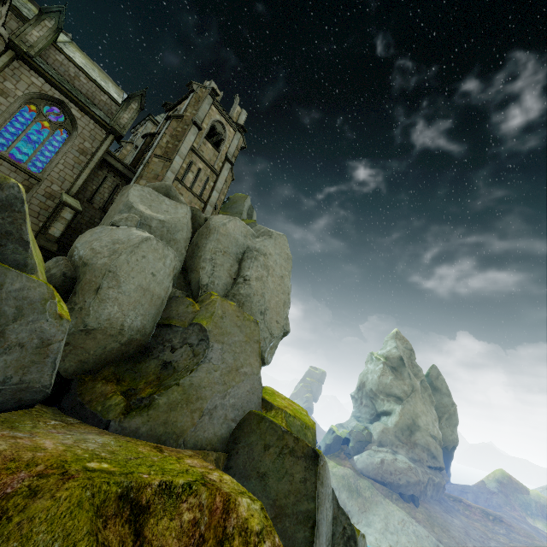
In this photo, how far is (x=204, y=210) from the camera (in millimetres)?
23500

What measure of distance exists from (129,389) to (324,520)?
8412 millimetres

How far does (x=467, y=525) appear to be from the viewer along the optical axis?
3719 centimetres

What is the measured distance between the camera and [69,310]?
34.4 feet

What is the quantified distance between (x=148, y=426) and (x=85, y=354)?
3.87 metres

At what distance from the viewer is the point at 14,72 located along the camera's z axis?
16234 mm

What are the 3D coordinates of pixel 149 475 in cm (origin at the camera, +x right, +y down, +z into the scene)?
(-286, 466, 630)

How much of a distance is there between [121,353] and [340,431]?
52.2 metres

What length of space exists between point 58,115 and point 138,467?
22.0m

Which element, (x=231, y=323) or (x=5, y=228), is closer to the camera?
(x=5, y=228)

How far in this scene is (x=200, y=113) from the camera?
2455cm

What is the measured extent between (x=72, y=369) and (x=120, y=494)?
6.89 meters

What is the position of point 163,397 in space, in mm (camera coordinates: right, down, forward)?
(-4103, 4646, 10219)

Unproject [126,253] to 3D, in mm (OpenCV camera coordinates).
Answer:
(-6130, -840, 11438)

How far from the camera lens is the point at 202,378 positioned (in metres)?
11.3

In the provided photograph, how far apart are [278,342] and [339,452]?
121 ft

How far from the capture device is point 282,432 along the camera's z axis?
10.9m

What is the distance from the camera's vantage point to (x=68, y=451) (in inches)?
253

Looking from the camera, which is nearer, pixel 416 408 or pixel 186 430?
pixel 186 430

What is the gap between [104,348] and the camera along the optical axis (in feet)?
36.0

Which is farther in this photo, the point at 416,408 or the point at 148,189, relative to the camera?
the point at 416,408

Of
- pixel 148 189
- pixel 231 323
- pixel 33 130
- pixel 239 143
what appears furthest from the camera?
pixel 239 143

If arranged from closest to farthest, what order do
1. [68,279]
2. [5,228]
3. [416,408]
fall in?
[5,228] → [68,279] → [416,408]
